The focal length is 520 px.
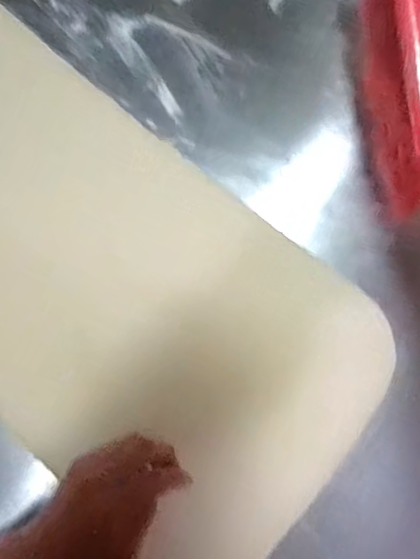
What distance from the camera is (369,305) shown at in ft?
1.668

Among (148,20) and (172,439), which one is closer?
(172,439)

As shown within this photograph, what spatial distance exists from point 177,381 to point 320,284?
6.67 inches

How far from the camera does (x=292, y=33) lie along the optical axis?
56.7 centimetres

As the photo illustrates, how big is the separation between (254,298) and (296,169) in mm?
149

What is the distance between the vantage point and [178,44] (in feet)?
1.828

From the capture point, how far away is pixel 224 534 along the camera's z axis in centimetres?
48.3

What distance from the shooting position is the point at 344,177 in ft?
1.794

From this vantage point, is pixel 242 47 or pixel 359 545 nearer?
pixel 359 545

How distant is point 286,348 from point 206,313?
8.5cm

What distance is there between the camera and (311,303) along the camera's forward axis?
1.676 feet

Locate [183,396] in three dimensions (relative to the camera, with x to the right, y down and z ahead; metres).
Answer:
(-0.026, 0.115, 0.514)

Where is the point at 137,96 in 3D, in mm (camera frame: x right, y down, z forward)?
(-78, -196, 545)

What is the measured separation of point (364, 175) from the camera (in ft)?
1.766

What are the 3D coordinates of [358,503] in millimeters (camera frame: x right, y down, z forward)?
(142, 214, 512)

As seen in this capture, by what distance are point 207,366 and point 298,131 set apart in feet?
0.884

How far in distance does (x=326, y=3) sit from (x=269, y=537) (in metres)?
0.556

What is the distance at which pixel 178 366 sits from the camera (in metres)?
0.520

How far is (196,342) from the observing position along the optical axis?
0.522m

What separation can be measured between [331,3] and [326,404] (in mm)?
434
